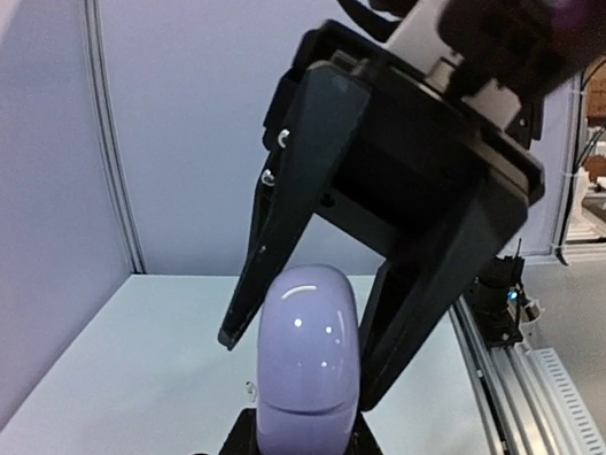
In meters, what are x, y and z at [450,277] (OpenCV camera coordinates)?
(0.039, 0.013, 0.099)

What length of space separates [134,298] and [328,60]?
784 millimetres

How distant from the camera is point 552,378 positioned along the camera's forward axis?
18.78 inches

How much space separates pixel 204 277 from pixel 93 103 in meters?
0.468

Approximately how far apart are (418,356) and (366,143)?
20.83 inches

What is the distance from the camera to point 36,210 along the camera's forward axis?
0.584 metres

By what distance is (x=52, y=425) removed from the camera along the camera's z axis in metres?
0.451

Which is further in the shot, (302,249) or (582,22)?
(302,249)

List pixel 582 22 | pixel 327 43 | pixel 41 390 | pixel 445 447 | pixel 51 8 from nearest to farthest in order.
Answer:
pixel 582 22 < pixel 327 43 < pixel 445 447 < pixel 41 390 < pixel 51 8

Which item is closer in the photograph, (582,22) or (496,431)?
(582,22)

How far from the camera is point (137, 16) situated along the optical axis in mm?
696

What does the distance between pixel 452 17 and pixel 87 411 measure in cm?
63.7

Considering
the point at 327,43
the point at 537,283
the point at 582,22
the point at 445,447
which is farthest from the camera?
the point at 537,283

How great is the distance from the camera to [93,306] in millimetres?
744

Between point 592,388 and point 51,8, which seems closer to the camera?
point 592,388

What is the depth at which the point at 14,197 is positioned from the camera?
1.739 feet

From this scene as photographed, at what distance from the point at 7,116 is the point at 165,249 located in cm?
50.3

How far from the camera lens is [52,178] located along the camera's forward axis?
631 millimetres

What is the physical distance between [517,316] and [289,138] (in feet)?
2.163

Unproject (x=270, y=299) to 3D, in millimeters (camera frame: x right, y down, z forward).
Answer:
(-7, 14, 78)

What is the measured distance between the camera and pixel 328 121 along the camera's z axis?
105mm

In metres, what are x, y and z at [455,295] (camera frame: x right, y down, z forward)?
(0.041, 0.018, 0.099)

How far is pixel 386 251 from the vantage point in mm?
154
